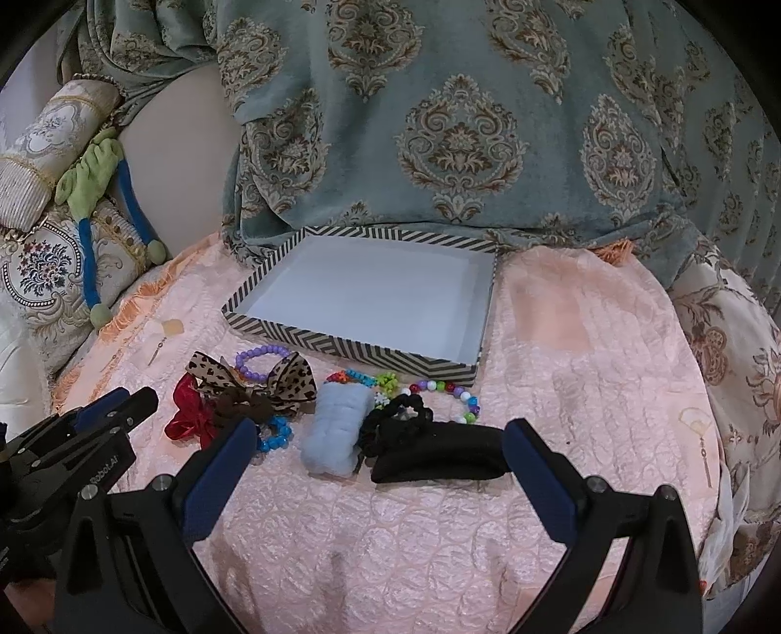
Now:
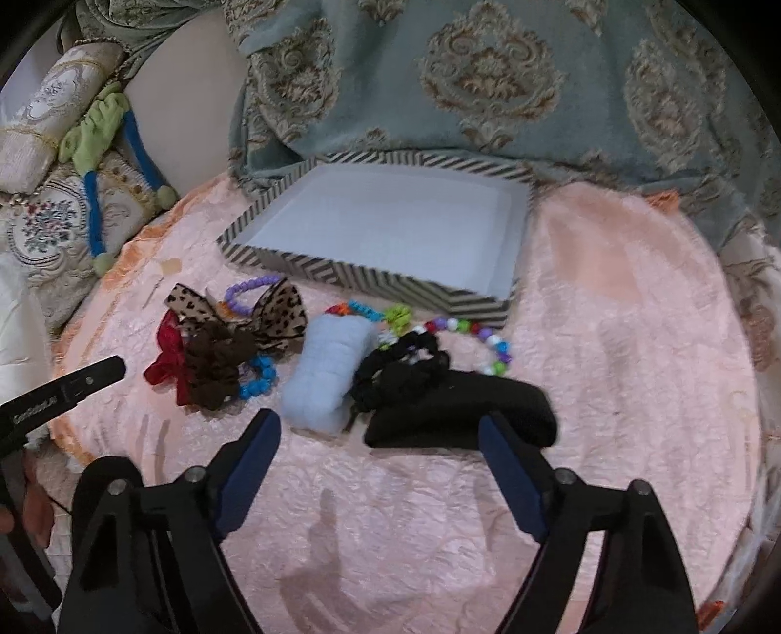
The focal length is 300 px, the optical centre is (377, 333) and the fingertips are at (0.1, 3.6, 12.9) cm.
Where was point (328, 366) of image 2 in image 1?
[339, 425]
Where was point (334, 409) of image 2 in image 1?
[347, 457]
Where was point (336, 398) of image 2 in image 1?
[348, 448]
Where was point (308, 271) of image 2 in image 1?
[309, 343]
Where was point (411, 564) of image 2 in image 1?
[415, 568]
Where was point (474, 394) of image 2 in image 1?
[453, 439]
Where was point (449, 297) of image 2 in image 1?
[429, 365]
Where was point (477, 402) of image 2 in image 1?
[456, 445]
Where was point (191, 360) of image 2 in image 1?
[217, 420]
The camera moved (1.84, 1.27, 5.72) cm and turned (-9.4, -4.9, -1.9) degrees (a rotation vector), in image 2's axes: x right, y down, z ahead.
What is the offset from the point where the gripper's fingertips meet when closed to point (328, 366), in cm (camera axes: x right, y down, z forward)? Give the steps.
Same point in image 1: (339, 425)
Lens distortion: small
With the camera's turn undone = (339, 425) rotated by (9.4, 4.9, 1.9) degrees = (364, 372)
Disparity in x = 364 - 328 = 36 px
Pixels from centre = 364 - 377 = -13 px
Depth = (focal length * move right - pixels from centre * move ahead) / disparity = (300 * 1.84 - (-13) * 5.72) / 36 = (552 - (-74.36)) / 36 = 626.36 / 36 = 17.4 cm
Right of the camera = (x - centre x) * depth / focal length = (328 - 377) * 17.4 / 300 = -2.8 cm
Down from the camera = (y - centre y) * depth / focal length = (366 - 333) * 17.4 / 300 = 1.9 cm
Offset = (right, down, depth) - fingertips = (-2.8, 1.9, 17.4) - (0.1, 3.6, 12.9) = (-2.9, -1.7, 4.5) cm
If I closed now, would that point be between the fingertips? no
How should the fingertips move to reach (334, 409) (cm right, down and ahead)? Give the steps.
Same point in image 1: (347, 457)
Lens distortion: small
With the camera's turn undone = (347, 457) rotated by (9.4, 4.9, 1.9) degrees = (371, 402)
Disparity in x = 371 - 334 = 37 px
Pixels from centre = 371 - 377 = -6 px
Depth = (focal length * move right - pixels from centre * move ahead) / disparity = (300 * 1.84 - (-6) * 5.72) / 37 = (552 - (-34.32)) / 37 = 586.32 / 37 = 15.8 cm
Right of the camera = (x - centre x) * depth / focal length = (334 - 377) * 15.8 / 300 = -2.3 cm
Down from the camera = (y - centre y) * depth / focal length = (409 - 333) * 15.8 / 300 = 4.0 cm
Offset = (right, down, depth) - fingertips = (-2.3, 4.0, 15.8) - (0.1, 3.6, 12.9) = (-2.4, 0.4, 2.9) cm
If I closed now, would that point be between the fingertips? no
